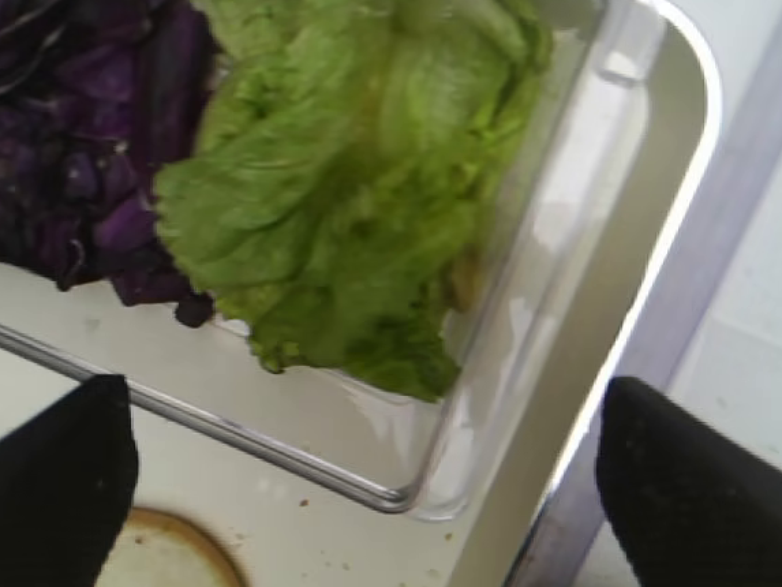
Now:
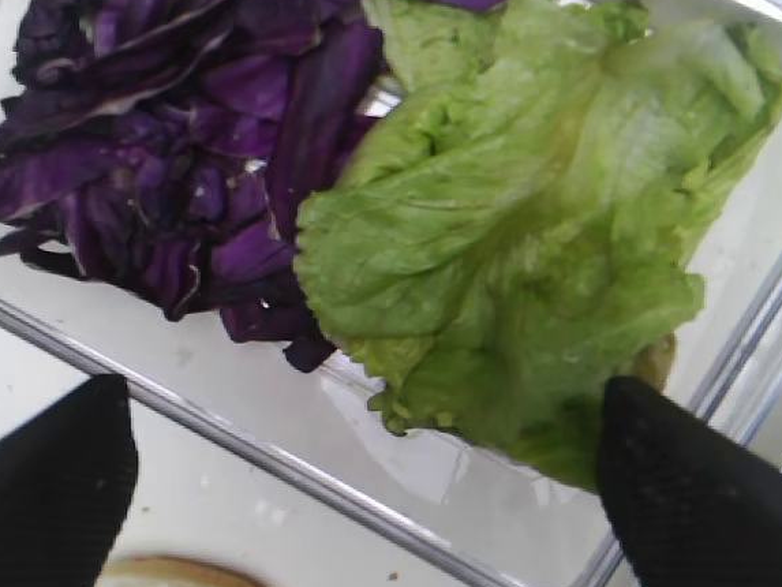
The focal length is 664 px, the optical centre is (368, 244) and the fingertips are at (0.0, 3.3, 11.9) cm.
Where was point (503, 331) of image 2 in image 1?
[335, 269]
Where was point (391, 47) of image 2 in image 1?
[216, 27]
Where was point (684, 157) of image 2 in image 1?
[477, 102]
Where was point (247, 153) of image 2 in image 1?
[111, 135]
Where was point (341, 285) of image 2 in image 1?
[201, 244]
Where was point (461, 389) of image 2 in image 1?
[303, 322]
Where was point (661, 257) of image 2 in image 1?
[448, 189]
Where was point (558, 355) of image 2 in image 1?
[366, 281]
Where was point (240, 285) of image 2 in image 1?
[125, 255]
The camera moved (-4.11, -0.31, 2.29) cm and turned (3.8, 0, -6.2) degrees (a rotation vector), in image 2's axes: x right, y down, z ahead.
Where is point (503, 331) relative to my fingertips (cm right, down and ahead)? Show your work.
In image 1: (335, 269)
Lens distortion: small
Corrected for the turn = (335, 269) rotated by (-3.8, 0, 6.2) degrees = (330, 309)
Disparity in x = 330 - 503 = -173 px
Pixels from centre = 330 - 368 = -38 px
Depth = (focal length × move right - pixels from centre × move ahead) / disparity = (664 × (-4.11) - (-38) × 2.29) / (-173) = (-2729.04 - (-87.02)) / (-173) = -2642.02 / (-173) = 15.3 cm
Right of the camera = (x - centre x) × depth / focal length = (503 - 368) × 15.3 / 664 = 3.1 cm
Down from the camera = (y - centre y) × depth / focal length = (331 - 244) × 15.3 / 664 = 2.0 cm
Offset = (right, down, depth) - fingertips = (3.1, 2.0, 15.3) - (0.0, 3.3, 11.9) = (3.1, -1.3, 3.4) cm
Would the fingertips close on that exact spot? no
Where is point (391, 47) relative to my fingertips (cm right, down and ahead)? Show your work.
In image 1: (216, 27)
Lens distortion: small
Corrected for the turn = (216, 27) rotated by (-3.8, 0, 6.2) degrees = (241, 60)
Disparity in x = 241 - 391 = -150 px
Pixels from centre = 241 - 368 = -127 px
Depth = (focal length × move right - pixels from centre × move ahead) / disparity = (664 × (-4.11) - (-127) × 2.29) / (-150) = (-2729.04 - (-290.83)) / (-150) = -2438.21 / (-150) = 16.3 cm
Right of the camera = (x - centre x) × depth / focal length = (391 - 368) × 16.3 / 664 = 0.6 cm
Down from the camera = (y - centre y) × depth / focal length = (47 - 244) × 16.3 / 664 = -4.8 cm
Offset = (right, down, depth) - fingertips = (0.6, -4.8, 16.3) - (0.0, 3.3, 11.9) = (0.6, -8.1, 4.4) cm
Would the fingertips close on that exact spot? no
